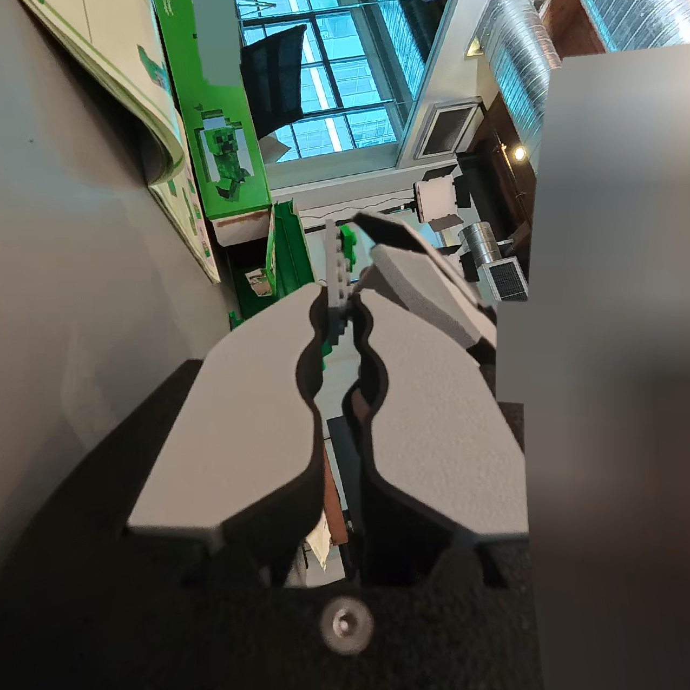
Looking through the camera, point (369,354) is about 9.9 centimeters away.
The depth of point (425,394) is 8.8 centimeters.
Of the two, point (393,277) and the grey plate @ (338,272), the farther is point (393,277).
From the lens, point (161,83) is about 19.3 centimeters away.
